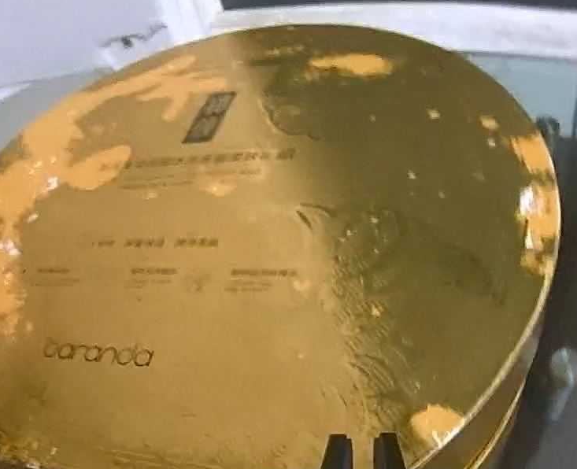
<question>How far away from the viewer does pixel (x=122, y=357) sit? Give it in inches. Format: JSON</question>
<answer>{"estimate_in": 9.1}</answer>
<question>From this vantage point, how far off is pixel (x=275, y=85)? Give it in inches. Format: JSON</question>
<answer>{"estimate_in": 13.1}</answer>
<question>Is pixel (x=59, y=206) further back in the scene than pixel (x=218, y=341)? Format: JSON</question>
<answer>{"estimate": true}</answer>
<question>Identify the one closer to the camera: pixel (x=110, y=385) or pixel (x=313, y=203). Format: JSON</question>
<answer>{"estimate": "pixel (x=110, y=385)"}</answer>
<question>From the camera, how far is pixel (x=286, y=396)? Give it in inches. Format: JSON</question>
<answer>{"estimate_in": 8.1}</answer>
